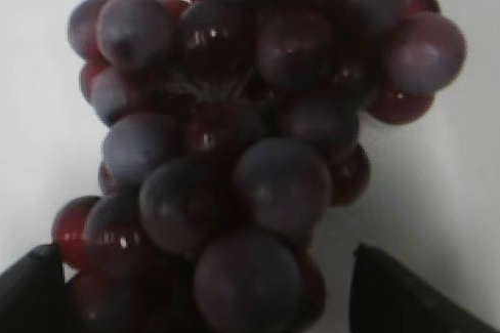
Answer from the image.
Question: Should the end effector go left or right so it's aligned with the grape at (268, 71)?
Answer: Right.

